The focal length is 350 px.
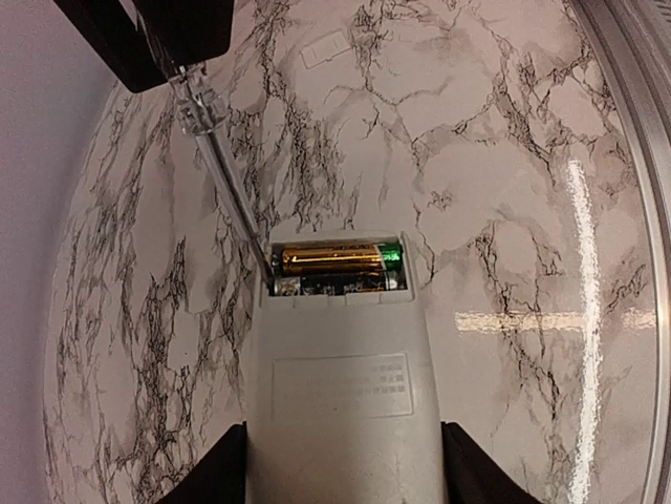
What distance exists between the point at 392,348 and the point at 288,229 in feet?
0.63

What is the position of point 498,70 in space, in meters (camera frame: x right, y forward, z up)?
(0.126, 0.240, 0.152)

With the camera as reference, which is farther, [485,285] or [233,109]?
[233,109]

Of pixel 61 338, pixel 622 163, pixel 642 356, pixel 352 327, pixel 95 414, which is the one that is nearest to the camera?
pixel 352 327

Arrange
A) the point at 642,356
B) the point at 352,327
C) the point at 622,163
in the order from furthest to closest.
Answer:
1. the point at 622,163
2. the point at 642,356
3. the point at 352,327

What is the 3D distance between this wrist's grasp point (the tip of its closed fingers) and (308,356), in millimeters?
28

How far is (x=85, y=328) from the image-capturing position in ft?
1.19

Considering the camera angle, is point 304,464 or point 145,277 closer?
point 304,464

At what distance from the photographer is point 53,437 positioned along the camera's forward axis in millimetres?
356

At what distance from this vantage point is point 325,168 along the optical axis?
0.28m

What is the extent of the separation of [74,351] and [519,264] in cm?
50.2

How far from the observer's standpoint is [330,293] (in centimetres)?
10.9

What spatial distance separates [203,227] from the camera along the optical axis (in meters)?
0.31

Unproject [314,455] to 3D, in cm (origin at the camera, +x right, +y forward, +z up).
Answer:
(-0.7, 7.9, -4.9)

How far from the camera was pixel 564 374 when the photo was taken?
0.581 ft

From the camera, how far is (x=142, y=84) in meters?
0.07

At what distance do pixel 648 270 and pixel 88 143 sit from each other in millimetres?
746

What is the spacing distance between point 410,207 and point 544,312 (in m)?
0.11

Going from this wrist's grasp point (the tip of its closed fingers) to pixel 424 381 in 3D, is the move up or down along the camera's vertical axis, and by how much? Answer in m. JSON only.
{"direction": "up", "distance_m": 0.020}

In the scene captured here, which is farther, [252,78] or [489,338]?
[252,78]

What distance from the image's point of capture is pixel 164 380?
0.29 meters

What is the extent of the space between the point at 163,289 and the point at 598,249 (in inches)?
14.29

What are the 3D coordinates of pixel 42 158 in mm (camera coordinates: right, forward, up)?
(-502, 430, 170)

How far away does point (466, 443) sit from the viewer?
0.254ft

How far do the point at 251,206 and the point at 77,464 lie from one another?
0.42m

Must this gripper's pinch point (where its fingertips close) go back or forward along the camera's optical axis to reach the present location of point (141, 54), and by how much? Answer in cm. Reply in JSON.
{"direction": "back", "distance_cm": 2.9}

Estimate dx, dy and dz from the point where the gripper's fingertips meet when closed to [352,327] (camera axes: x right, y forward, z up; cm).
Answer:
(0.2, 0.6, 3.4)
